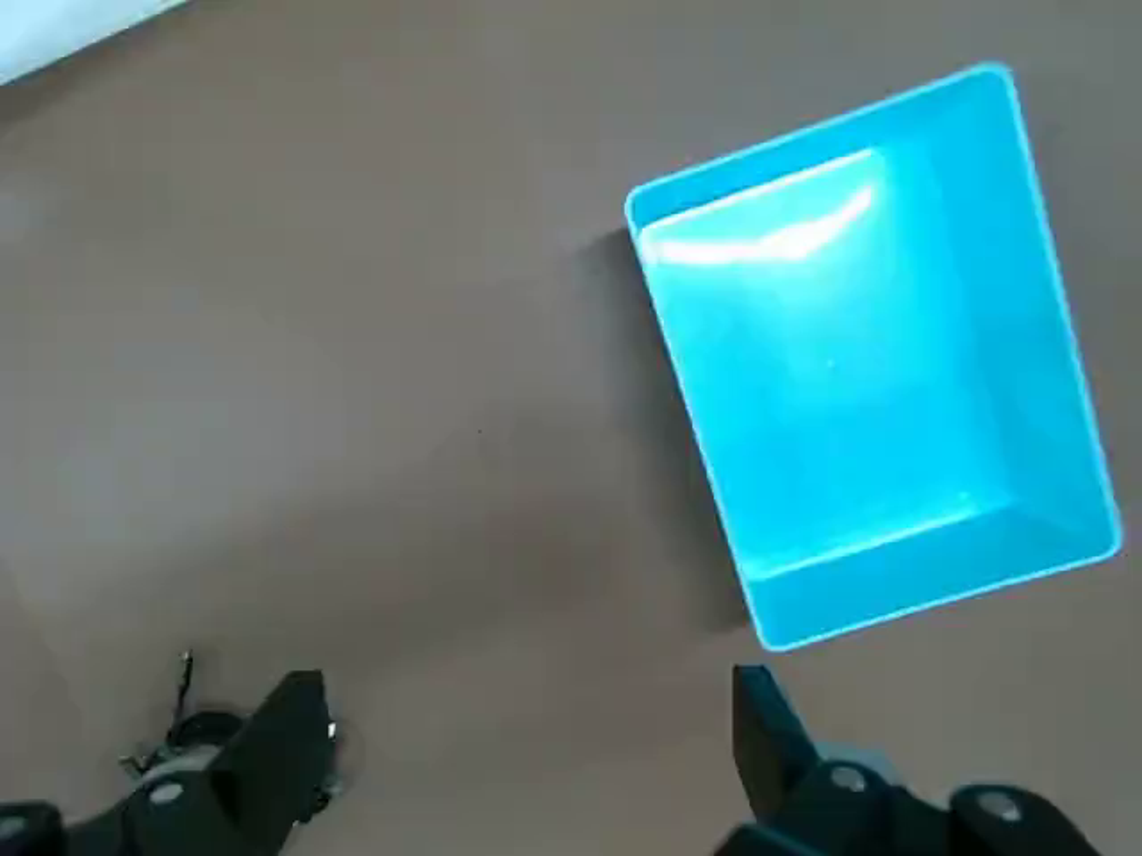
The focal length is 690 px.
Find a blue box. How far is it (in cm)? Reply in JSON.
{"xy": [853, 280], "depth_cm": 51.7}
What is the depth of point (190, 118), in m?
0.526
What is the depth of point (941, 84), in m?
0.409
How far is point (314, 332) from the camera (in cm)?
54.5
